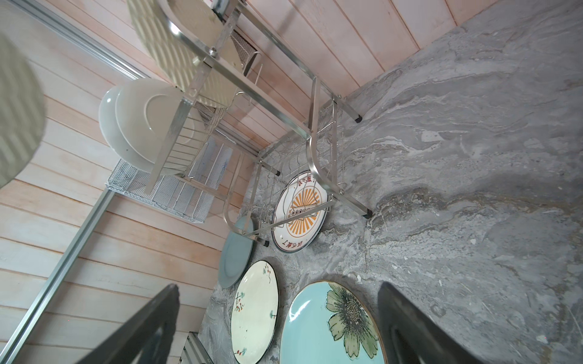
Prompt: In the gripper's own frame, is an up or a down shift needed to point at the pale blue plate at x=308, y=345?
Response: It's down in the gripper's frame.

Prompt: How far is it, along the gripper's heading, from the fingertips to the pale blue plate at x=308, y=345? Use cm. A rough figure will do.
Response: Something like 13 cm.

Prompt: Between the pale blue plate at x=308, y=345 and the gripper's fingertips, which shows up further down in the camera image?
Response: In the camera image, the pale blue plate at x=308, y=345 appears further down.

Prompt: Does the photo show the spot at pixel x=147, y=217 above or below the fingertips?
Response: The spot at pixel x=147, y=217 appears above the fingertips in the photo.

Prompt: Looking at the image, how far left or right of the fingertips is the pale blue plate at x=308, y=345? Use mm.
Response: 48 mm right, roughly.

